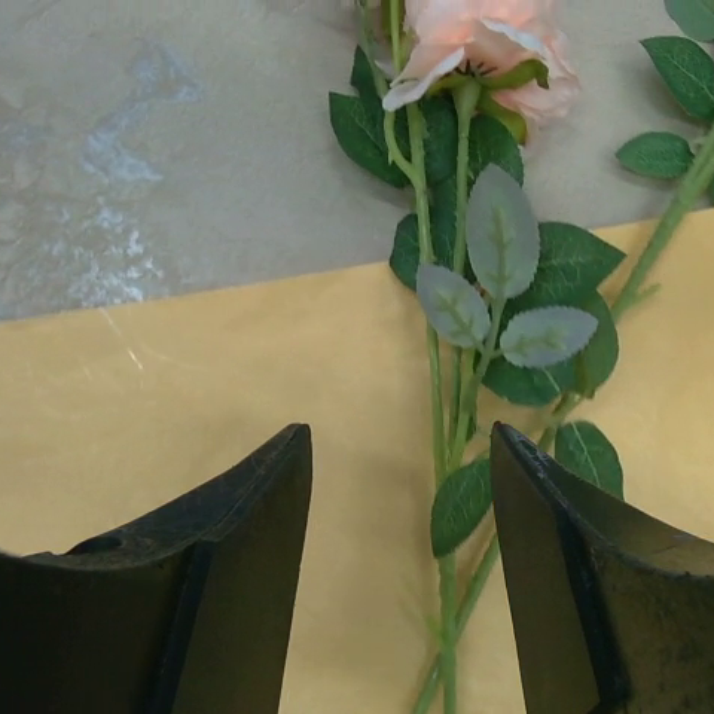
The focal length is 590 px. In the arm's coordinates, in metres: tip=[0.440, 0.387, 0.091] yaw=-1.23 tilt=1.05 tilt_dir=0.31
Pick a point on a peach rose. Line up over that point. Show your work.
Peach rose: pixel (469, 36)
Going straight down, the gripper lands at: (394, 446)
Error right in the image ≈ 0.021 m
Error up in the image ≈ 0.123 m
Image right, in the arm's axes = (cos(yaw), sin(yaw)) = (cos(-1.23), sin(-1.23)) = (0.334, -0.942)
Image up, in the arm's axes = (-sin(yaw), cos(yaw)) = (0.942, 0.334)
Move = error right · image right + error up · image up = 0.021 · (0.334, -0.942) + 0.123 · (0.942, 0.334) = (0.123, 0.021) m
Goal = tip + move = (0.440, 0.387) + (0.123, 0.021) = (0.563, 0.408) m
Length of the move = √(0.123² + 0.021²) = 0.125 m
Lined up before moving (within 0.02 m)? 0.125 ≥ 0.02, so no
